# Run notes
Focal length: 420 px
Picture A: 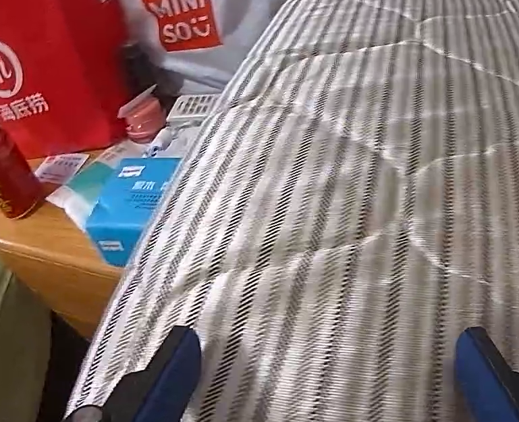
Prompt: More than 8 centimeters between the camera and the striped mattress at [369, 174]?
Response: Yes

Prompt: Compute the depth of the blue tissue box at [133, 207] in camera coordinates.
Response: Around 32.3 centimeters

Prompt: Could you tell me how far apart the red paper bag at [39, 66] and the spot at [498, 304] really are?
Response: Around 46.7 centimeters

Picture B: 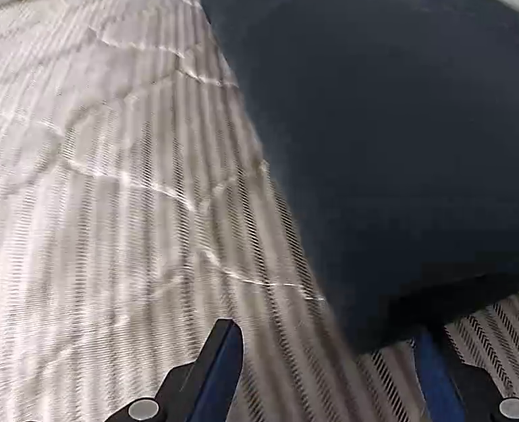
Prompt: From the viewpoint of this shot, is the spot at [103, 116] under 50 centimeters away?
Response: Yes

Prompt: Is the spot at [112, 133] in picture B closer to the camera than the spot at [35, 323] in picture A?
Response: Yes

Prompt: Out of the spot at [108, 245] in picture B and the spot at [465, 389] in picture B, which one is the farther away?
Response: The spot at [108, 245] in picture B

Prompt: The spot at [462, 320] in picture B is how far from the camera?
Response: Around 14.6 centimeters

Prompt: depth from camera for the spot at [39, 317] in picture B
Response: Around 14.2 centimeters

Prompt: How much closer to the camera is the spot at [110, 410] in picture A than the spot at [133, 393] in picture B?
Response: 4.7 centimeters

